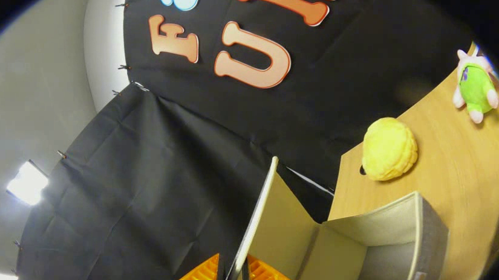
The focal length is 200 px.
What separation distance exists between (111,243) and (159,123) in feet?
2.466

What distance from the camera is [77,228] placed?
0.565 metres

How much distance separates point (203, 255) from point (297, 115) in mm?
795

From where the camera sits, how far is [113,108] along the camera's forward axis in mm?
1038

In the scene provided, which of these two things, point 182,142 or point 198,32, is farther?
point 182,142

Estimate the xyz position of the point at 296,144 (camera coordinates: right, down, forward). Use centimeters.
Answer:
(23.5, 2.4, 97.0)

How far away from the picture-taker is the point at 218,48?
0.763m

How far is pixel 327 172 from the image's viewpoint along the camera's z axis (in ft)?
3.249

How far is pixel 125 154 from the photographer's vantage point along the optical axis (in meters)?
0.883

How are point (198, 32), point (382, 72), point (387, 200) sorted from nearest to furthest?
point (387, 200)
point (382, 72)
point (198, 32)

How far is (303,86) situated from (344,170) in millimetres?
394

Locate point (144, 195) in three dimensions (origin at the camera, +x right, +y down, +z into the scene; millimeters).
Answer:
(-476, 276, 771)

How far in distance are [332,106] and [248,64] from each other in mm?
383

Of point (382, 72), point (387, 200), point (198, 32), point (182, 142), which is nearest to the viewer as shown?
point (387, 200)

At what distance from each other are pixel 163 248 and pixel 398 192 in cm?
86.3

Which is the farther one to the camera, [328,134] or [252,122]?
[252,122]

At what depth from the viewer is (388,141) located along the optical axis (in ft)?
1.232

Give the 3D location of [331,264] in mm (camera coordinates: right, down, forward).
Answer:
(126, 198, 216)

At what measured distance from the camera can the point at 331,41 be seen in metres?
0.540

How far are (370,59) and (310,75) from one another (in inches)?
9.53

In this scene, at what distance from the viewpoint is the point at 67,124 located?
1.809 meters

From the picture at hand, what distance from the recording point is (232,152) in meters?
0.972

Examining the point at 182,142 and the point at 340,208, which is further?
the point at 182,142
